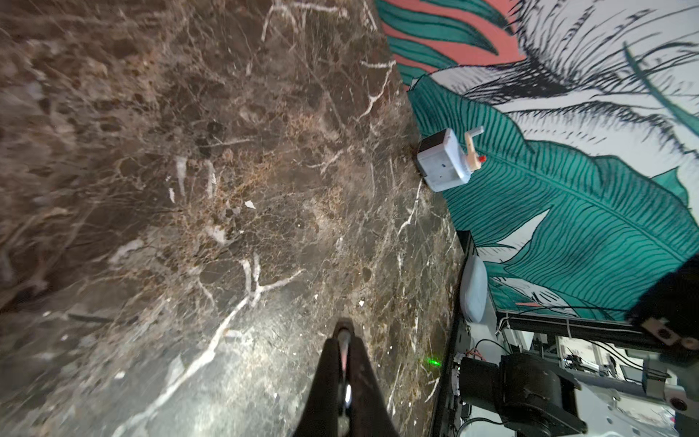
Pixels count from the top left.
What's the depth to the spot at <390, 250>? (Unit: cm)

32.7 cm

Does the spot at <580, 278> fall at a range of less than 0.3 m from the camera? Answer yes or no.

no

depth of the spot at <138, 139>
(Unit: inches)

5.5 in

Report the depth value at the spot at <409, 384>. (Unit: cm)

32.0 cm

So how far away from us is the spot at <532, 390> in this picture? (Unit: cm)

31.5 cm

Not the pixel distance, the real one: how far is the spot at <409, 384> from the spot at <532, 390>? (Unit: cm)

15.8 cm

